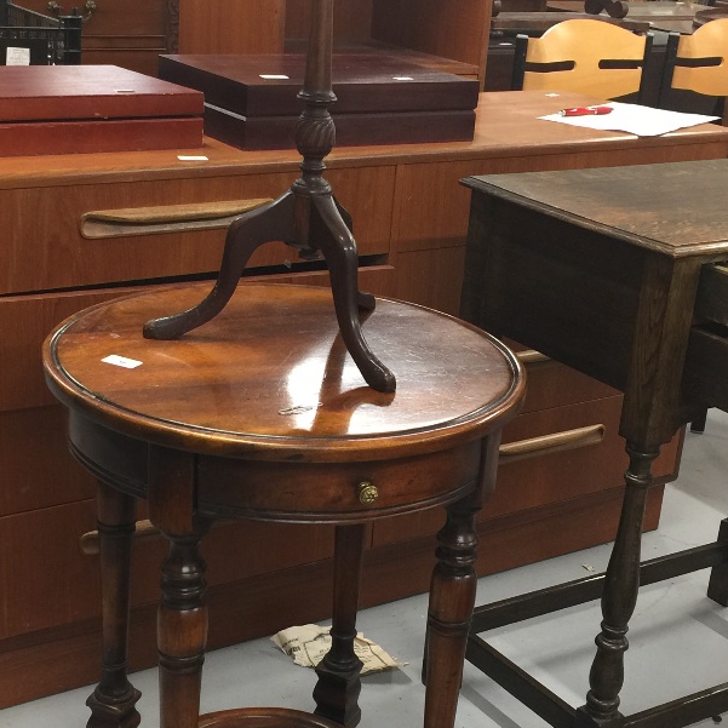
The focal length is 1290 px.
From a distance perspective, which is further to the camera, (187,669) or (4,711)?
(4,711)

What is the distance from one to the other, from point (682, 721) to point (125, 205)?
1.15 metres

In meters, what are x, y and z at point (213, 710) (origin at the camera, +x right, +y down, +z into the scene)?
(-0.24, 0.56, 2.04)

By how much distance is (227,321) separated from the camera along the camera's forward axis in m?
1.66

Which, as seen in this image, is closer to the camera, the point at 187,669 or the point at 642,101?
the point at 187,669

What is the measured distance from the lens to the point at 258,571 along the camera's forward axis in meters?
2.23

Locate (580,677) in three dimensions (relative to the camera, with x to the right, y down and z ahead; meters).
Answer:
(0.39, 0.56, 2.30)

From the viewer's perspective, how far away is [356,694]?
2.01 m

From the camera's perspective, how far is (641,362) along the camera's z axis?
5.80 feet

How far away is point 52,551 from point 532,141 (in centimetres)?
110

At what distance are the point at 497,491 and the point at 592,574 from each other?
0.25 meters

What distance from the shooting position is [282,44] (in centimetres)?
262

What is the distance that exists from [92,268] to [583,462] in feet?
3.87

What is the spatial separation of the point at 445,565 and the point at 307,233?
0.44 metres

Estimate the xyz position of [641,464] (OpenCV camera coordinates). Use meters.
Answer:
(0.39, 0.14, 1.80)

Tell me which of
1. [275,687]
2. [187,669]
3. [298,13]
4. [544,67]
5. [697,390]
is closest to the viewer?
[187,669]

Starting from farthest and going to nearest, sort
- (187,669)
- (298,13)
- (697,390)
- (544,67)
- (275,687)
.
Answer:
(544,67) → (298,13) → (275,687) → (697,390) → (187,669)

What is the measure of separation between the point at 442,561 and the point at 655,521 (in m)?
1.42

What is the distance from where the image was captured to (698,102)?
15.5ft

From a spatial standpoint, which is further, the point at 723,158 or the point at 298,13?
the point at 298,13

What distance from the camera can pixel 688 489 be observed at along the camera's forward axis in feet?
10.1

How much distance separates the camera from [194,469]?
1.36 meters

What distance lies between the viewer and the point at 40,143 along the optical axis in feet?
6.06
